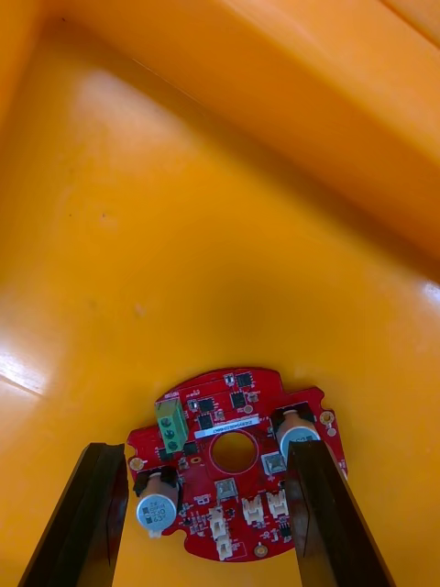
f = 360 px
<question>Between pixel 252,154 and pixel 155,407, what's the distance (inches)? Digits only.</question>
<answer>4.2</answer>
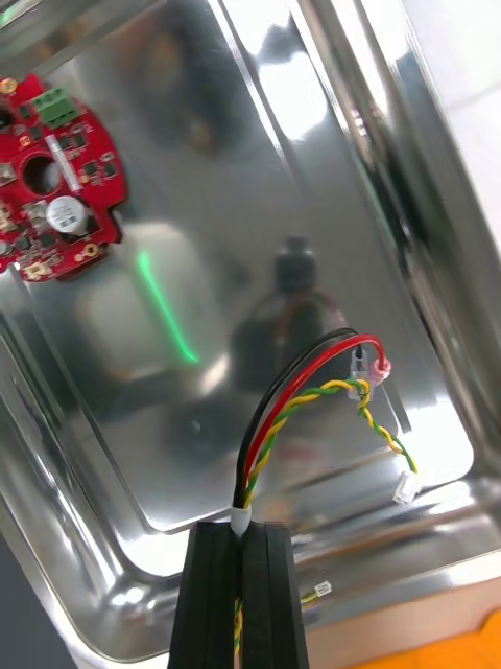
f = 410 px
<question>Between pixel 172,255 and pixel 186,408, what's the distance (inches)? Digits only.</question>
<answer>3.1</answer>
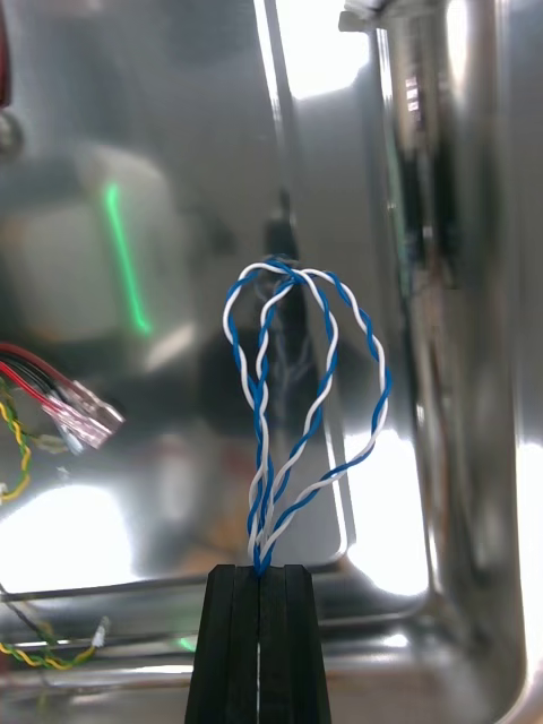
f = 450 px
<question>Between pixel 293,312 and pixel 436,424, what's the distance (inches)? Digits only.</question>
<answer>2.3</answer>
